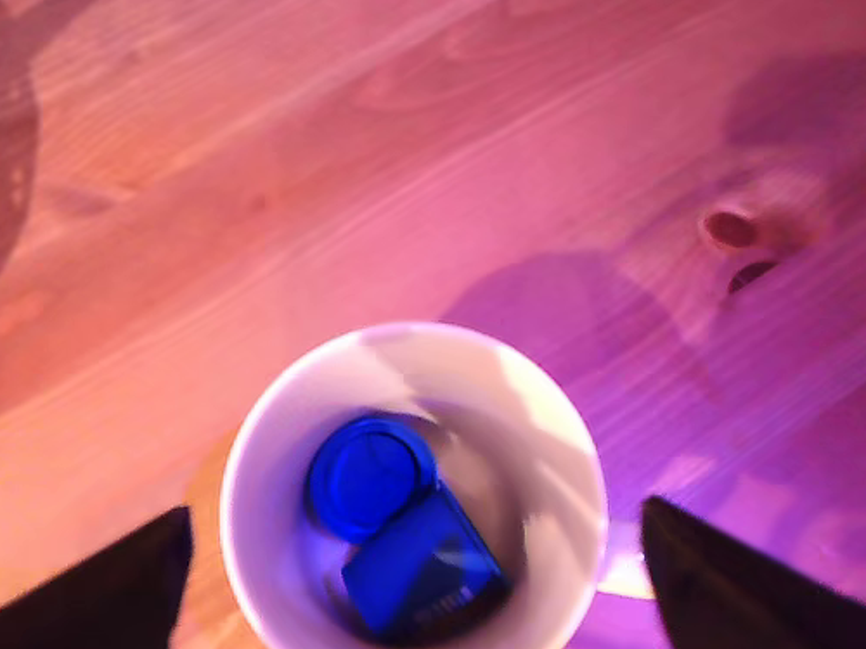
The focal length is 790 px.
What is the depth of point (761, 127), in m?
0.282
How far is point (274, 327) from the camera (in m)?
0.264
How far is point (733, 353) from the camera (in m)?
0.257
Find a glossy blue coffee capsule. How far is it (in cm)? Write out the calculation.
Position in the image: (373, 468)
Edges: (314, 512), (420, 434)
Apparent size = √((420 − 314)² + (512 − 434)²) = 132 px
True size ≈ 3.6 cm
Depth = focal length × true size ÷ apparent size = 790 × 3.6 ÷ 132 = 21.5 cm
